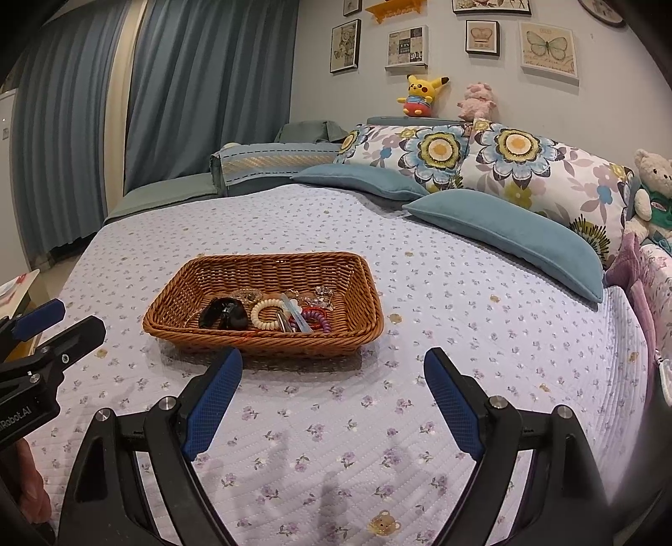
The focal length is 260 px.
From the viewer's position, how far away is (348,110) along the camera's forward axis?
1.559 meters

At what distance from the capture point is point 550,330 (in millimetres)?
332

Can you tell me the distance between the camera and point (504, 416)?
0.061m

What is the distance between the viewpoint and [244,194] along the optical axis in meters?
1.139

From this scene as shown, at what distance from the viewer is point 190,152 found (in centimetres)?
181.9

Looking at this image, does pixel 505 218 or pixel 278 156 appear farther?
pixel 278 156

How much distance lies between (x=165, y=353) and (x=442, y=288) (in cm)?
46.9

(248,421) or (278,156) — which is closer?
(248,421)

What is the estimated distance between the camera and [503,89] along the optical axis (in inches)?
28.78

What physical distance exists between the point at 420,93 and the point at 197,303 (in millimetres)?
1352

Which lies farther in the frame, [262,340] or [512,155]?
[512,155]

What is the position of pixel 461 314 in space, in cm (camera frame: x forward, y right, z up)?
(38.8, 21.0, -5.6)

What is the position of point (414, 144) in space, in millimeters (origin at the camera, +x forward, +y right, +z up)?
(927, 333, 562)

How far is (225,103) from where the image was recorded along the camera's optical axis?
1766 mm

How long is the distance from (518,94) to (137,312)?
4.831ft

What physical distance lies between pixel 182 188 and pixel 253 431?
162.3cm

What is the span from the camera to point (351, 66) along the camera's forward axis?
4.460ft

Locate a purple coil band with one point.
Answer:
(318, 318)
